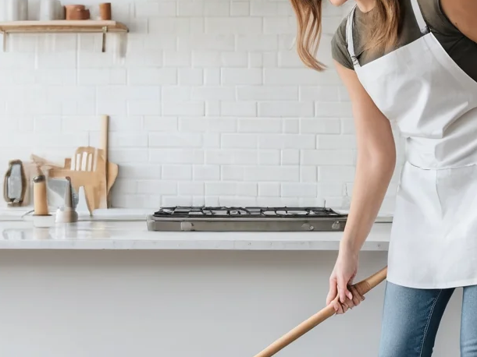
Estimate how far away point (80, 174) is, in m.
3.508
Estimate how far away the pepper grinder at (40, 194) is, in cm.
267.6
